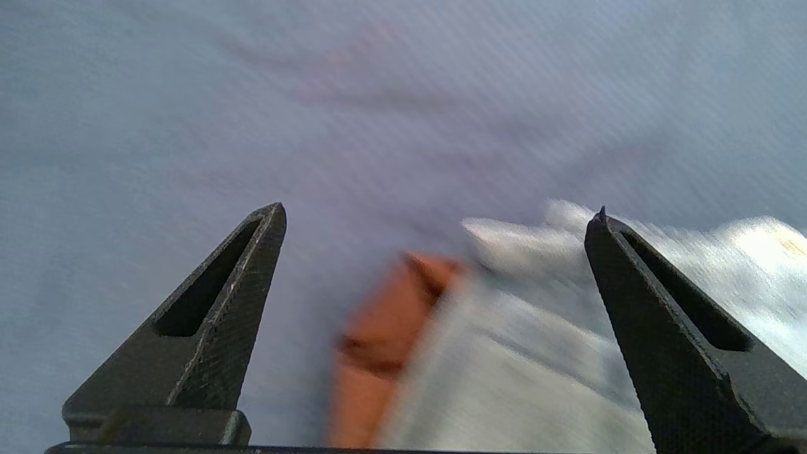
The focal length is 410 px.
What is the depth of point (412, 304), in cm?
16.3
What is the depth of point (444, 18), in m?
0.214
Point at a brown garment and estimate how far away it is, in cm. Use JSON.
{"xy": [376, 344], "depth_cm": 15.7}
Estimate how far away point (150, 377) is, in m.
0.065
